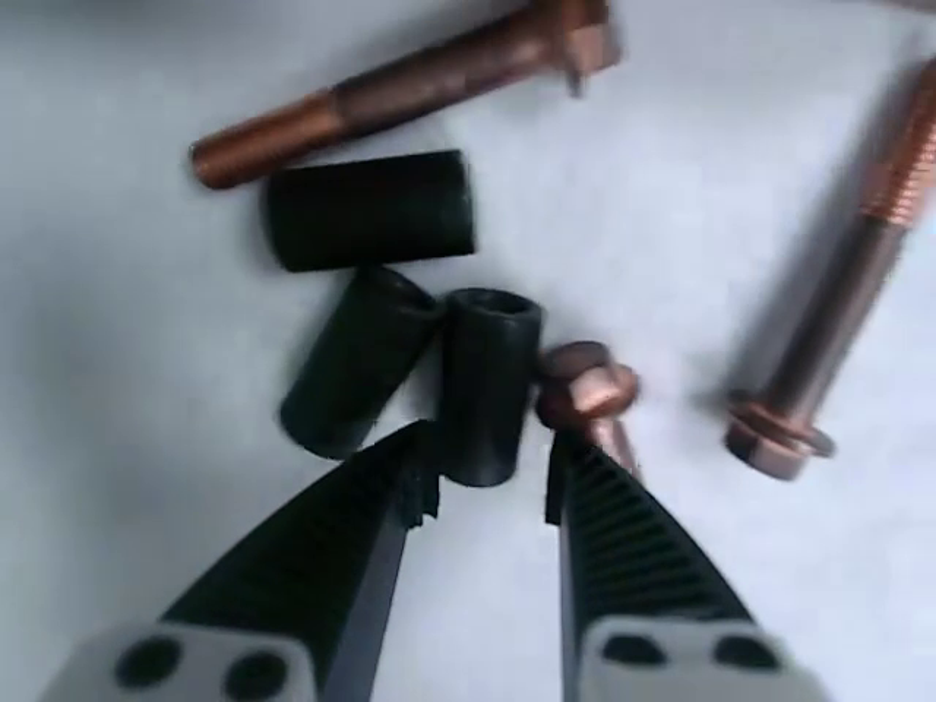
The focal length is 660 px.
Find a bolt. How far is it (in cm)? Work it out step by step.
Pixel: (404, 91)
Edge pixels: (190, 149), (617, 25)
Span in pixels = √((617 - 190)² + (149 - 25)²) = 445 px
Actual span ≈ 8.1 cm
Depth = focal length · actual span / span in pixels = 660 · 8.1 / 445 = 12.0 cm
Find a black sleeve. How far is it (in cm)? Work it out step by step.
Pixel: (487, 372)
Edge pixels: (482, 485), (495, 290)
Span in pixels = √((495 - 482)² + (485 - 290)²) = 195 px
Actual span ≈ 4.1 cm
Depth = focal length · actual span / span in pixels = 660 · 4.1 / 195 = 13.9 cm
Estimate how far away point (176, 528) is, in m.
0.161
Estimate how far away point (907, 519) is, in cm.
14.8
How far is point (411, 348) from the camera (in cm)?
13.3
